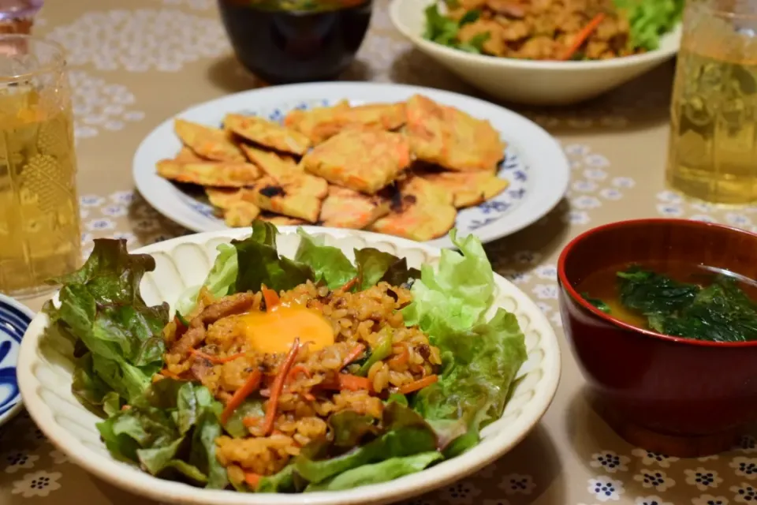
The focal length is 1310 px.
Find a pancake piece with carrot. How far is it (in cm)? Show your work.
Location: (359, 159)
Edge pixels: (303, 163), (409, 155)
Size in pixels = √((409 − 303)² + (163 − 155)²) = 106 px
True size ≈ 5.5 cm
Distance from the camera = focal length × true size / size in pixels = 1310 × 5.5 / 106 = 68.0 cm
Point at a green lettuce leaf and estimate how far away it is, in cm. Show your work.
Location: (465, 342)
Edge pixels: (453, 230), (470, 443)
Size in pixels = √((470 − 453)² + (443 − 230)²) = 214 px
True size ≈ 8.4 cm
Distance from the camera = focal length × true size / size in pixels = 1310 × 8.4 / 214 = 51.4 cm
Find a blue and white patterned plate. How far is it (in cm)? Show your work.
Location: (486, 218)
Edge pixels: (143, 143), (568, 168)
Size in pixels = √((568 − 143)² + (168 − 143)²) = 426 px
True size ≈ 22.8 cm
Distance from the camera = focal length × true size / size in pixels = 1310 × 22.8 / 426 = 70.1 cm
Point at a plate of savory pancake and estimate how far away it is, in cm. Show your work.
Location: (354, 162)
Edge pixels: (136, 155), (568, 168)
Size in pixels = √((568 − 136)² + (168 − 155)²) = 432 px
True size ≈ 22.6 cm
Distance from the camera = focal length × true size / size in pixels = 1310 × 22.6 / 432 = 68.5 cm
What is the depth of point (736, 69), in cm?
67.1
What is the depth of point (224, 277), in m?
0.55
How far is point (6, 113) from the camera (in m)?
0.58
